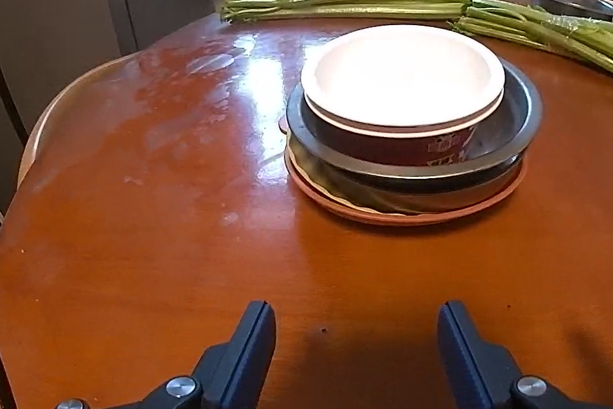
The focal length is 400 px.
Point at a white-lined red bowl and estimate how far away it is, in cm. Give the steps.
Pixel: (403, 80)
Edge pixels: (304, 94), (502, 94)
Size in the image = 502 - 304 = 198 px
Actual size ≈ 9.6 cm
Distance from the camera = focal length * actual size / size in the image = 400 * 9.6 / 198 = 19.4 cm
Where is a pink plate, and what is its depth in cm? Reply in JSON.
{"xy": [396, 220], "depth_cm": 19.9}
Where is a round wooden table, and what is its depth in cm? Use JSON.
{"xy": [137, 221], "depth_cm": 23.7}
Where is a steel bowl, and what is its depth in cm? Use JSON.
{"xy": [517, 118], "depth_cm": 19.6}
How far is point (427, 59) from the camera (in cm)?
21.5
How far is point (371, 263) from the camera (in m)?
0.213
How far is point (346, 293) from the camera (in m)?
0.200
